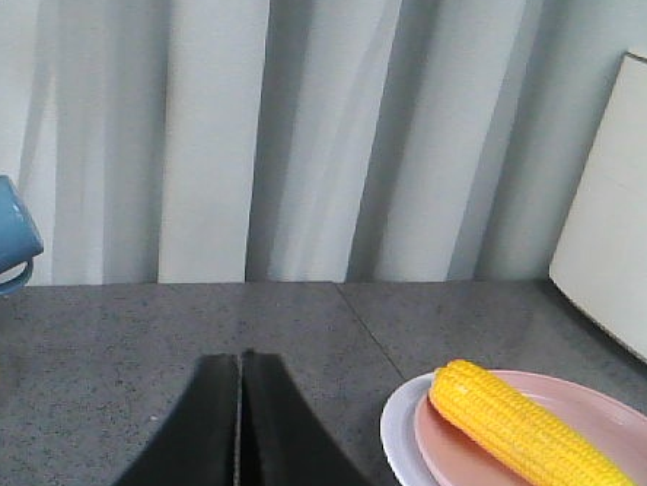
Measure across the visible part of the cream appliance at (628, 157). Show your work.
Actual size ~ 30.7 cm
Endpoints: (628, 53), (628, 348)
Size in the image = 348 - 53 = 295 px
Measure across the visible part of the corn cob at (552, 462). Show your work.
Actual size ~ 4.6 cm
Endpoints: (536, 485), (575, 432)
Size in the image = sqrt((575 - 536)**2 + (485 - 432)**2) = 66 px
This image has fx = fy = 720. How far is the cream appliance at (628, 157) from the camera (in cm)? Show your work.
Distance = focal length * actual size / size in the image = 720 * 30.7 / 295 = 74.9 cm
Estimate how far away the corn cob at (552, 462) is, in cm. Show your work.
Distance = focal length * actual size / size in the image = 720 * 4.6 / 66 = 50.2 cm
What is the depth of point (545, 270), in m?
0.914
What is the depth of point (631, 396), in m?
0.689
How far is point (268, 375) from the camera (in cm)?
10.3
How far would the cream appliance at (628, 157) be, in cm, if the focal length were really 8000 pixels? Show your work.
Distance = focal length * actual size / size in the image = 8000 * 30.7 / 295 = 832.5 cm
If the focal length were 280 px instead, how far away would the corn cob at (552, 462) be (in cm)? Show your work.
Distance = focal length * actual size / size in the image = 280 * 4.6 / 66 = 19.5 cm
